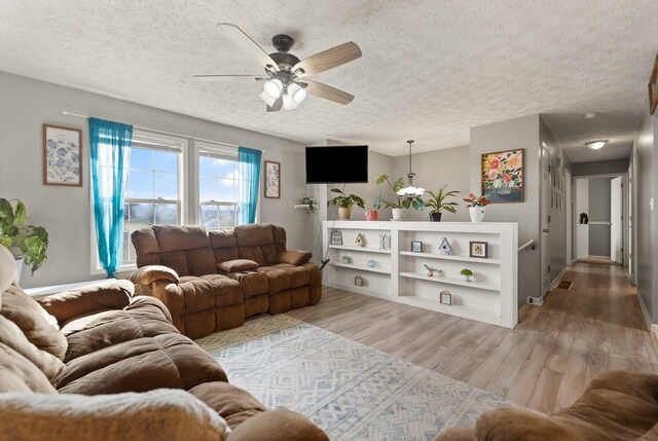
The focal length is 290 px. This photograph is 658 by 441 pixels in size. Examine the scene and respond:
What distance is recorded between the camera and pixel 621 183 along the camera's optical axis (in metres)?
6.64

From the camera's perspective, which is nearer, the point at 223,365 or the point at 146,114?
the point at 223,365

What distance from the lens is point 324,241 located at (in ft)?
17.0

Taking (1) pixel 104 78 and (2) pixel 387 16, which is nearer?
(2) pixel 387 16

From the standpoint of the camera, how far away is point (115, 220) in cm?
331

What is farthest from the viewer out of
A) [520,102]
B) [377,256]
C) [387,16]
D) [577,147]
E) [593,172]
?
[593,172]

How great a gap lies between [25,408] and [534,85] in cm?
399

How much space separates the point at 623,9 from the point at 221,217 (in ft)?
15.0

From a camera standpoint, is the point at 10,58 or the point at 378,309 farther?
the point at 378,309

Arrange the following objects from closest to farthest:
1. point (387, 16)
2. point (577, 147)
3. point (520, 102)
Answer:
point (387, 16), point (520, 102), point (577, 147)

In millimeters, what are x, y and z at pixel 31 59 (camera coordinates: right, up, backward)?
(-2584, 1401, -2533)

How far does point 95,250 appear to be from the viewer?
3256mm

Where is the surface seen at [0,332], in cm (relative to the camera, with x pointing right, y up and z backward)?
(-120, -41, -107)

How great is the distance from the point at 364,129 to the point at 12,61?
395cm

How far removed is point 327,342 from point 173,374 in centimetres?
170

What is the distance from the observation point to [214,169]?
438 centimetres

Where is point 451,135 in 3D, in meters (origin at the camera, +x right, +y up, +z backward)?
(2.10, 1.46, -4.98)

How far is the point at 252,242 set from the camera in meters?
4.22

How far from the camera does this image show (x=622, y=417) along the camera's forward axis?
0.99 m

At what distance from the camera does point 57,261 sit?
119 inches

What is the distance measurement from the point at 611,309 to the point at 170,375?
4.91m

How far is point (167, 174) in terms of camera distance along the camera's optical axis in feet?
12.9

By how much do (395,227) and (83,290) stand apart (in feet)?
11.2
